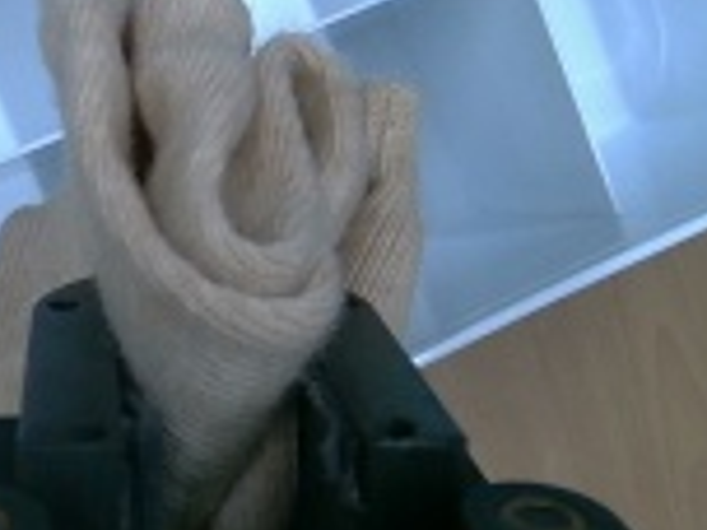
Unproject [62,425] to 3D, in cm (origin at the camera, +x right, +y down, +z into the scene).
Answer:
(-2.1, 1.2, 7.2)

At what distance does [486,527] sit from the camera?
7.1 centimetres

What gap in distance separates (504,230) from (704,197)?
4.8 centimetres

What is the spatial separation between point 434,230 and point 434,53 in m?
0.044

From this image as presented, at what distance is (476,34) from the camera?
0.780 feet

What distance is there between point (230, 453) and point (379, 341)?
0.016 metres

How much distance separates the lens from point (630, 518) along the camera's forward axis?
29.8 centimetres

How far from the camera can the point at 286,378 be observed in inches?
3.31

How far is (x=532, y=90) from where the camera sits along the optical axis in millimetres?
233

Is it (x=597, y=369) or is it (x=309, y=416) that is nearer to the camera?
(x=309, y=416)

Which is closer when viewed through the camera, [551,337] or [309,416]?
[309,416]

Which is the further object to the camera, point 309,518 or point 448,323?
point 448,323

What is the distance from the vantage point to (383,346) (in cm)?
9.0

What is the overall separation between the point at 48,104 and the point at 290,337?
17.0 centimetres

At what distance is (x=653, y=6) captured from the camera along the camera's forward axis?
0.952 feet

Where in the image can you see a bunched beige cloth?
(216, 169)

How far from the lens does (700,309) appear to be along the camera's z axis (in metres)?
0.304

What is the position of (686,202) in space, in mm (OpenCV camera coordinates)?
(64, -12, 223)
